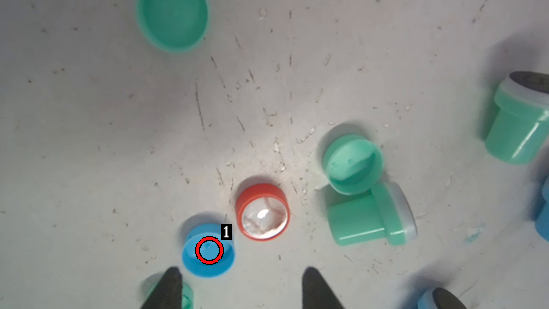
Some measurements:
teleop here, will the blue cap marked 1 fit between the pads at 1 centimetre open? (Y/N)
N
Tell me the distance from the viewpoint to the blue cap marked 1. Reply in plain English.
The blue cap marked 1 sits about 14.8 centimetres away.
